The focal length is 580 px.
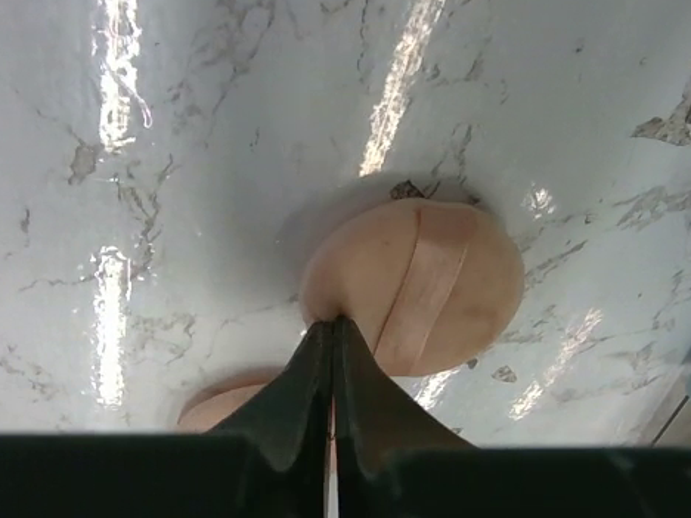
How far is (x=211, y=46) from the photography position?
108 millimetres

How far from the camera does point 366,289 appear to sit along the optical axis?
14.0 centimetres

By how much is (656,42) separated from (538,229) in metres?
0.051

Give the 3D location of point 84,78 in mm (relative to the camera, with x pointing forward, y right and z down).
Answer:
(109, -50, -34)

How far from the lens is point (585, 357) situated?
0.634 feet

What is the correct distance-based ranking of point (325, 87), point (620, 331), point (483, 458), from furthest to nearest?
1. point (620, 331)
2. point (325, 87)
3. point (483, 458)

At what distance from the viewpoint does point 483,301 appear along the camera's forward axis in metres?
0.148

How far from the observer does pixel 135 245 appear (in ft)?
0.448

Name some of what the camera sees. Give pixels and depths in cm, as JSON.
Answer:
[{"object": "marble table", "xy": [80, 81], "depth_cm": 10.9}]

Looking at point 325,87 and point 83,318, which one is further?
point 83,318

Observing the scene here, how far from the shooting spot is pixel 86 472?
3.3cm

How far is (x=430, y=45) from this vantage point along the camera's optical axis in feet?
0.376

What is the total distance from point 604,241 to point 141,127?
12.1cm

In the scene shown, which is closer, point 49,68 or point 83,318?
point 49,68

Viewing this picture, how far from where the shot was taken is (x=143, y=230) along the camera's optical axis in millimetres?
134

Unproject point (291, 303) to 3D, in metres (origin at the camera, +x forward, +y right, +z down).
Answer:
(0.156, -0.015, 0.012)

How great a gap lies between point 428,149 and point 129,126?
2.53 inches

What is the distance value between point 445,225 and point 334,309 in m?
0.034
